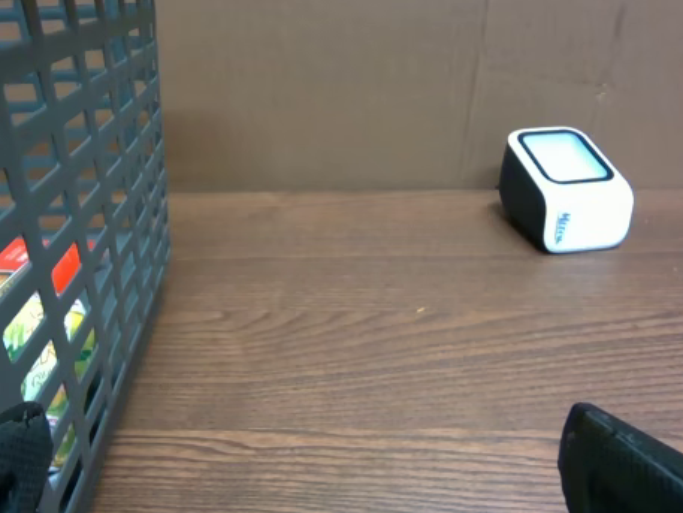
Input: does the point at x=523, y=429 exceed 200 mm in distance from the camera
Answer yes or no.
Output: Yes.
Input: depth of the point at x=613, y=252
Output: 49.4 cm.
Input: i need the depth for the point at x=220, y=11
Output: 51.9 cm.
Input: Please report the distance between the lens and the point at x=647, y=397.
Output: 33.0 cm.
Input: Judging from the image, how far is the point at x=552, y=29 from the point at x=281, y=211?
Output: 35.5 cm.
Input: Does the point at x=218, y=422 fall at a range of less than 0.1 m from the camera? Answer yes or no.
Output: No.
